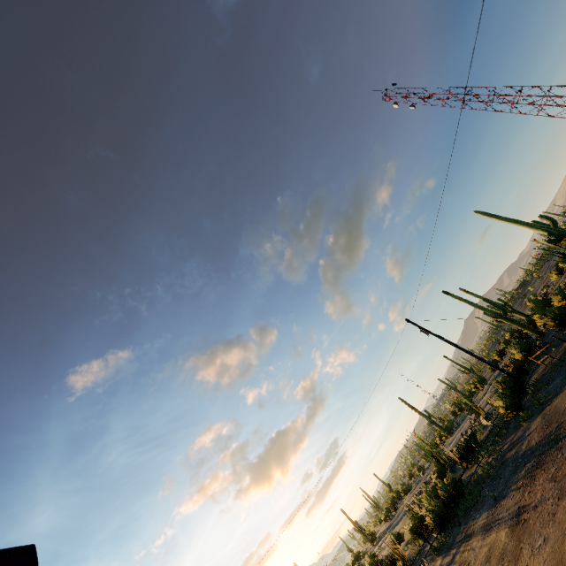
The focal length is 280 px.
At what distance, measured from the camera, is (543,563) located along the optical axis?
6.80 metres

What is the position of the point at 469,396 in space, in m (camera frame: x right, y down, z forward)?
(42.68, 26.05, 64.88)

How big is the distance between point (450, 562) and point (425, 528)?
939cm

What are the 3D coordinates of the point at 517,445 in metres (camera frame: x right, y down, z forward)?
(12.00, 8.29, 14.46)

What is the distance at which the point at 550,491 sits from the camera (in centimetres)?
854

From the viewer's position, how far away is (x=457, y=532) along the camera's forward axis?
14.9m

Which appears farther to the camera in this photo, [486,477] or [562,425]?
[486,477]

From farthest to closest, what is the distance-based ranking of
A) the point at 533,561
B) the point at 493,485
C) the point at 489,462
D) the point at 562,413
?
the point at 489,462, the point at 493,485, the point at 562,413, the point at 533,561

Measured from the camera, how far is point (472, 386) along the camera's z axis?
59.1 m

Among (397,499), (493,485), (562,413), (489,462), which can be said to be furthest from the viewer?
(397,499)

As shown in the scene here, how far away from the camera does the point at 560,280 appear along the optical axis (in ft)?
161

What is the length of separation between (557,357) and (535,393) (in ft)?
9.03

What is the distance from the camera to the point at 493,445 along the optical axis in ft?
62.3

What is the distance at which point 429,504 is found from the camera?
17734 millimetres

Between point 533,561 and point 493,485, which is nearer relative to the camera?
point 533,561

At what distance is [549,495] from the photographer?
8.45 metres

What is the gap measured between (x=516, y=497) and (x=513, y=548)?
9.31ft

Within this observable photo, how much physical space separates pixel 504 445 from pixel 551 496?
414 inches

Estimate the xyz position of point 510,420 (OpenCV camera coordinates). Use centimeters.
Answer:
(1523, 919, 1892)

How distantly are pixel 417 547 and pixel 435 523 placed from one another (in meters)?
5.56

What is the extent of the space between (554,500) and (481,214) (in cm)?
2327

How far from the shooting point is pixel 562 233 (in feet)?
71.2
